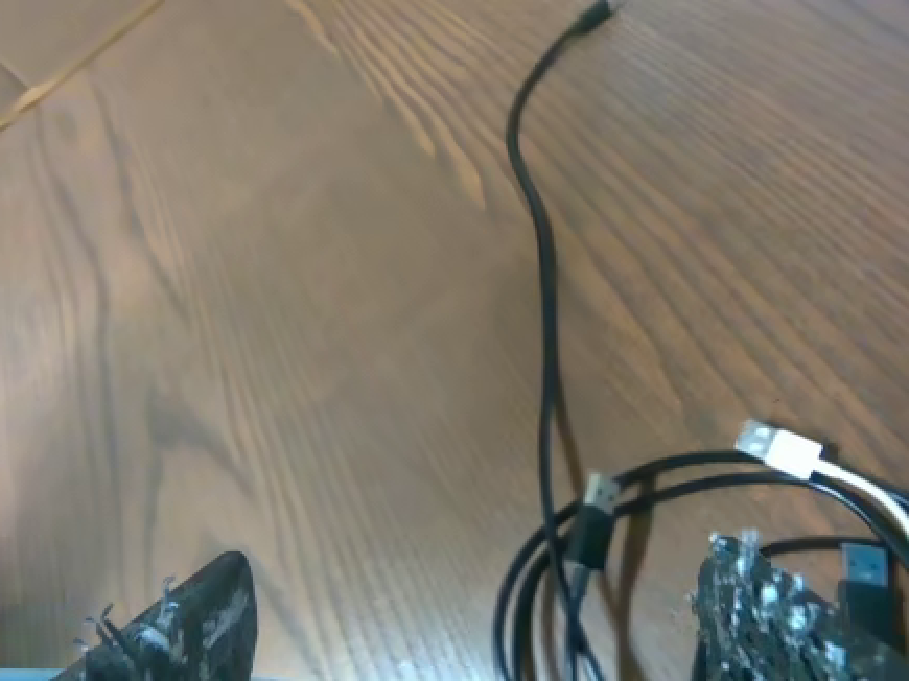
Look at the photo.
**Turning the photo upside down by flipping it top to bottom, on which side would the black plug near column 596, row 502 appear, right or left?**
right

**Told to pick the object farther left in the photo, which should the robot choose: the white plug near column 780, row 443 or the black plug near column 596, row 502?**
the black plug

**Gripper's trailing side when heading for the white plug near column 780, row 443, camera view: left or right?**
left

